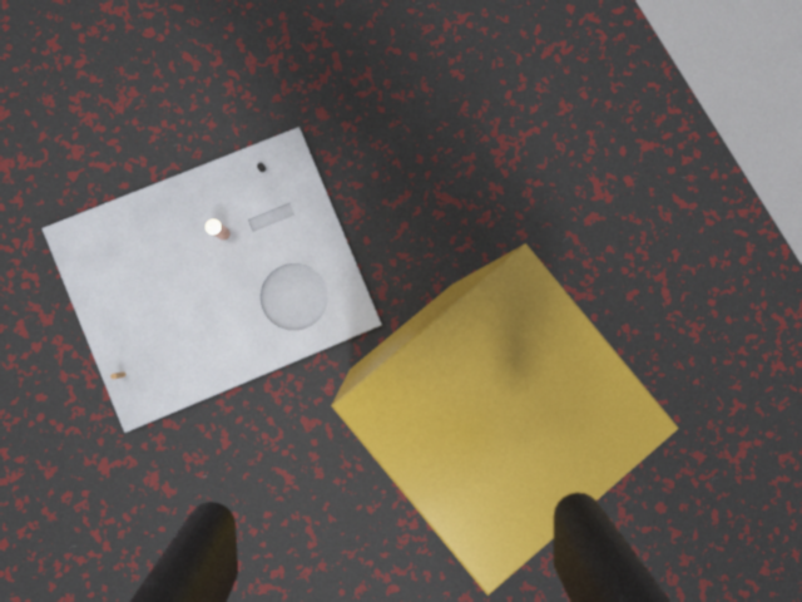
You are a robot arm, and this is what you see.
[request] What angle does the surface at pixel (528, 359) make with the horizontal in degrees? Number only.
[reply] 0
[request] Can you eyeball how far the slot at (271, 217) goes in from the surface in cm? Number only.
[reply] 0.3
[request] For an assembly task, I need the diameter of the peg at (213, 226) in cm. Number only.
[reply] 1.0
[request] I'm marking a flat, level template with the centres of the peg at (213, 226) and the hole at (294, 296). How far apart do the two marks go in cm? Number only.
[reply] 6.6
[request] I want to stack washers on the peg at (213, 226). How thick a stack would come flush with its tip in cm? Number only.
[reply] 2.8
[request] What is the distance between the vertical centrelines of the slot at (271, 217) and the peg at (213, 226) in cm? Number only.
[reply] 3.5
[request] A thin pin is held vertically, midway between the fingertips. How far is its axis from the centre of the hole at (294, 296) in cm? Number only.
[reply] 9.6
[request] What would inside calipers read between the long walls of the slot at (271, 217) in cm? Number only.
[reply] 0.9
